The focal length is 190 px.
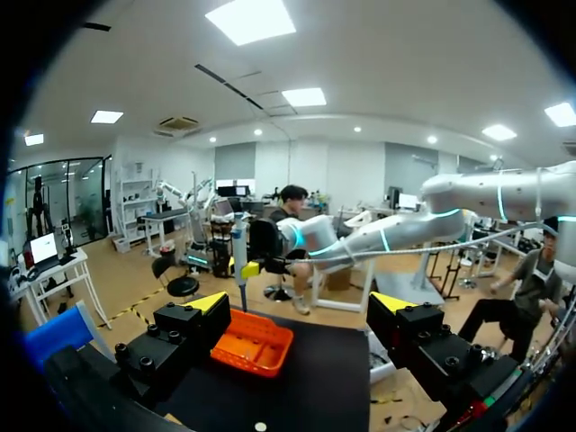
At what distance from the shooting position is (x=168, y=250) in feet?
7.913

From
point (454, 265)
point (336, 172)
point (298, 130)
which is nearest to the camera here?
point (454, 265)

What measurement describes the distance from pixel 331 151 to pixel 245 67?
355.5 cm

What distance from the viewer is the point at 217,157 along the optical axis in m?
5.668

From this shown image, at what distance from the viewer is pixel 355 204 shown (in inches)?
194.06

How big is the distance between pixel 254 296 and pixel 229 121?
11.618 feet

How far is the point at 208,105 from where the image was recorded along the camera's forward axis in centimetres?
251.5

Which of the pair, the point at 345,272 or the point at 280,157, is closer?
the point at 345,272

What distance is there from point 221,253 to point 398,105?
11.963 feet

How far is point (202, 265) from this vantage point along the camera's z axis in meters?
2.410

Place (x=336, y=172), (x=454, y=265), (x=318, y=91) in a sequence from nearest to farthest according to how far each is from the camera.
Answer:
(x=318, y=91), (x=454, y=265), (x=336, y=172)

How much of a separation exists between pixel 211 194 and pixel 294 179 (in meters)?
2.622

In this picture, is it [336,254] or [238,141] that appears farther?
[238,141]

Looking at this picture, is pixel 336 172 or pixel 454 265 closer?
pixel 454 265

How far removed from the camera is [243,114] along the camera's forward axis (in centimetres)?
320.2

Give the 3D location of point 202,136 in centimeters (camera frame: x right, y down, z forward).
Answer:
(-239.9, -226.5, 405.6)

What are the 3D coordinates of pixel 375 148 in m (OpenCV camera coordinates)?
(2.087, -2.036, 4.507)

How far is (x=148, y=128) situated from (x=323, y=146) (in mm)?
4360

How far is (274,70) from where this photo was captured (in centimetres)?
172.6

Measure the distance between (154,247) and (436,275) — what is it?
202.42 inches

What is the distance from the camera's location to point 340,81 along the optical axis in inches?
76.68

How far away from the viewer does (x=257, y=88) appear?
218.1 centimetres

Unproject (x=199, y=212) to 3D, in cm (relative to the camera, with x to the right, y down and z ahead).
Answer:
(-149.8, -19.1, 265.2)
